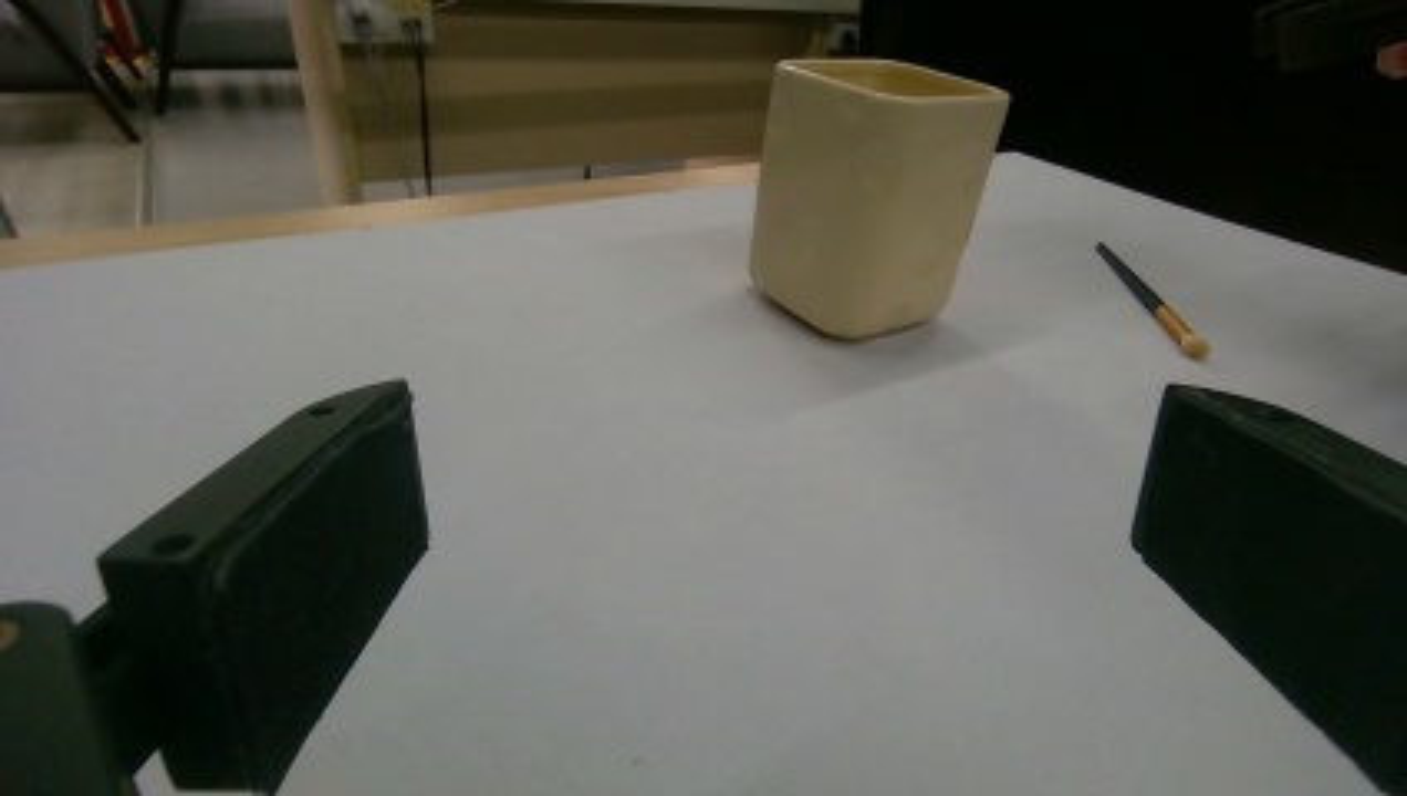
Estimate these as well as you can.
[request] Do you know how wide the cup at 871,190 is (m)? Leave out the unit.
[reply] 0.102
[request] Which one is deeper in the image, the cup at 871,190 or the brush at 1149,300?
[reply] brush
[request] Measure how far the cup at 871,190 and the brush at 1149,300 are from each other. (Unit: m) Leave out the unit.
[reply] 0.221
